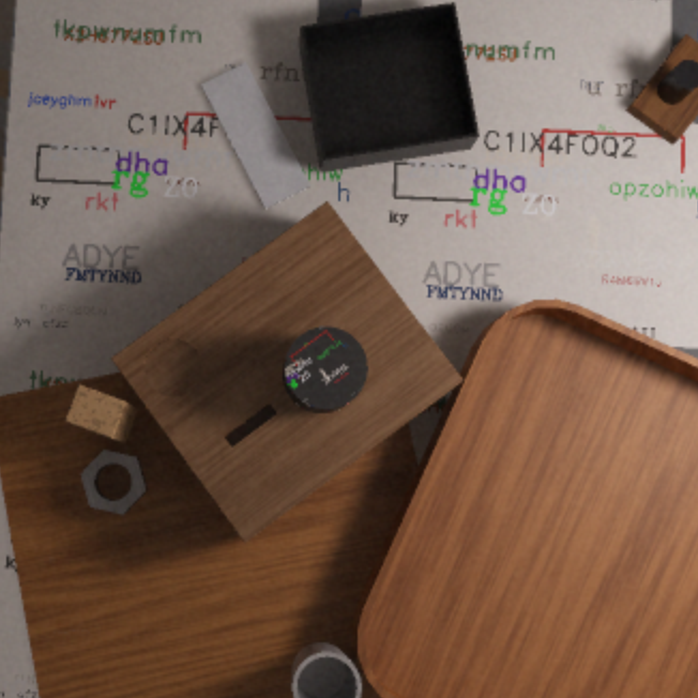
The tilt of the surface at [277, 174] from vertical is 90°.
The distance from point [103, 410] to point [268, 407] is 104mm.
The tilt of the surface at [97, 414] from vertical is 90°.
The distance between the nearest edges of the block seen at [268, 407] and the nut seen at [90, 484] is 26mm.
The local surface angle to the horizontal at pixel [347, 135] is 0°.
